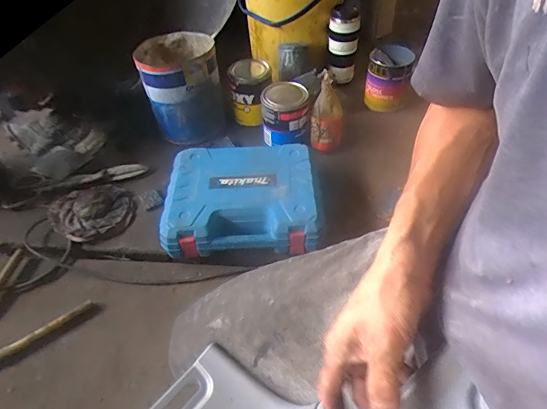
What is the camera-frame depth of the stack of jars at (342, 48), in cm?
106.5
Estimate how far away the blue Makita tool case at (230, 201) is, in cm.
79.2
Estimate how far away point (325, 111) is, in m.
0.85
